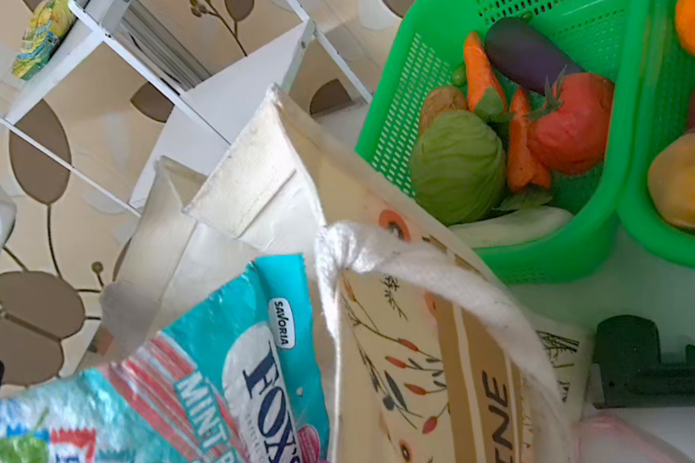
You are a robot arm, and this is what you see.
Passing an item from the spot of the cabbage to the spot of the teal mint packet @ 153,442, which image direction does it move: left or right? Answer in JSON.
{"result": "left"}

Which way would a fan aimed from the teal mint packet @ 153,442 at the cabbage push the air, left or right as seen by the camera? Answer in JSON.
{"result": "right"}

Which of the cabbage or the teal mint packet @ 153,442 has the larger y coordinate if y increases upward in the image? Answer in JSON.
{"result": "the cabbage"}

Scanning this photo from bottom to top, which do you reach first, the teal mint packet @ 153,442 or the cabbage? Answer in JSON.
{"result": "the teal mint packet"}

